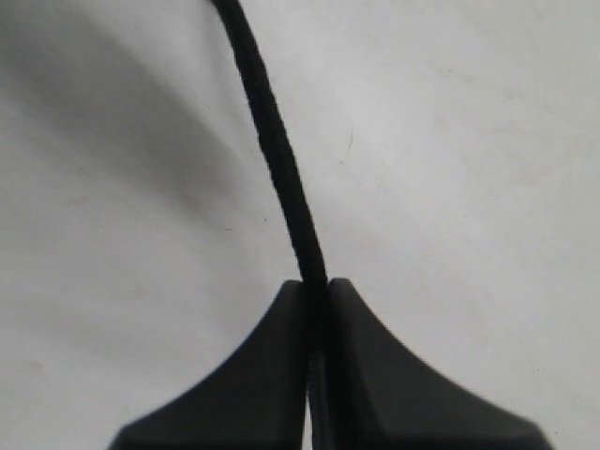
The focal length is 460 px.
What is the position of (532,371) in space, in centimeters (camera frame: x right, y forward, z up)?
(14.5, 29.1, -10.2)

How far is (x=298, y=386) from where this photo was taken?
7.7 centimetres

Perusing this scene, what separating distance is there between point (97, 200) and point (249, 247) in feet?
0.190

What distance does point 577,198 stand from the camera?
0.235 meters

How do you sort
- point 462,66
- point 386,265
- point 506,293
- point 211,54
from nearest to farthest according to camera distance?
point 211,54 < point 462,66 < point 386,265 < point 506,293

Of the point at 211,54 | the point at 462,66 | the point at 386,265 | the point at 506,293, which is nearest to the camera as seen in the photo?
the point at 211,54

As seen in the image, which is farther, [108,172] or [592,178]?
[592,178]

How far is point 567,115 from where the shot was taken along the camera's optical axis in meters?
0.208

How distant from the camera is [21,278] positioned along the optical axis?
156mm

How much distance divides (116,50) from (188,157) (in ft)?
0.130

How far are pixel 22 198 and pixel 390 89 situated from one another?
130mm

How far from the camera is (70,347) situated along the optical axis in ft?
0.571

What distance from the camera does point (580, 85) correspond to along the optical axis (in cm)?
20.3

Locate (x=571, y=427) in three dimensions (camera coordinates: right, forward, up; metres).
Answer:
(0.200, 0.342, -0.162)

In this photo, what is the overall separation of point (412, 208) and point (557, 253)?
4.05 inches

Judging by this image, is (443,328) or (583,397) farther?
(583,397)

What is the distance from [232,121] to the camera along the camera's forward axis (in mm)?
157

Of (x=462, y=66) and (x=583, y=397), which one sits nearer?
(x=462, y=66)

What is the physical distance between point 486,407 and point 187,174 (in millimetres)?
124

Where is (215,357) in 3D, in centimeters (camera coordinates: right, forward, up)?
(-3.6, 20.0, -6.5)

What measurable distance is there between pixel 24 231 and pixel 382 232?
0.135 m

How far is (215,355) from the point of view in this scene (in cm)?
20.0

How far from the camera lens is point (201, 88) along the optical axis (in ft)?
0.489
